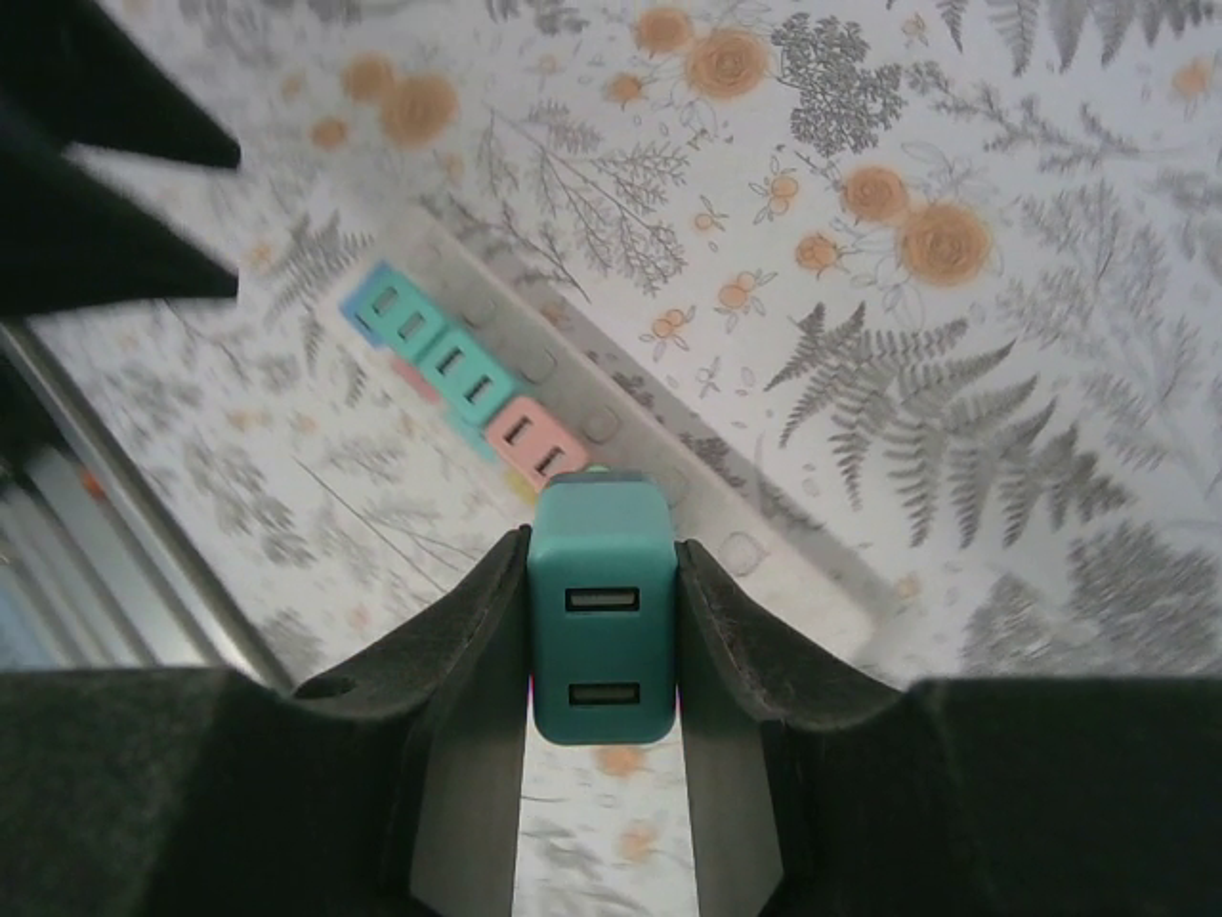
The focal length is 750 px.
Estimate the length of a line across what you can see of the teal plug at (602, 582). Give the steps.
Physical size ≈ 5.4 cm
Edges: (602, 472), (602, 742)
Size in the image = 742 - 472 = 270 px
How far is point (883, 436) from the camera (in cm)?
33.8
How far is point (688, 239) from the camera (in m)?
0.38
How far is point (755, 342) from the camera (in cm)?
35.8
